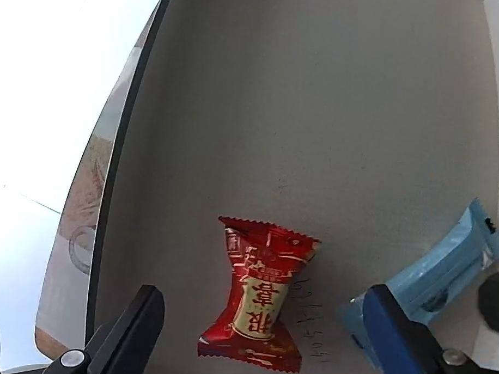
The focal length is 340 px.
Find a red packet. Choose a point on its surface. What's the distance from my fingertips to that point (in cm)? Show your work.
Where the fingertips would meet: at (263, 291), depth ≈ 13.1 cm
Red packet: at (266, 254), depth ≈ 14.7 cm
Ahead = object depth − fingertip depth = 14.7 − 13.1 = 1.6 cm
Right of the fingertips ≈ 0.1 cm
Down from the fingertips ≈ -1.3 cm
Distance = √(ahead² + right² + down²) = √(1.6² + 0.1² + (-1.3)²) = 2.1 cm
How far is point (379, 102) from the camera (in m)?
0.175
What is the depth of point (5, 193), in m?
0.795
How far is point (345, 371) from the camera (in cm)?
16.1
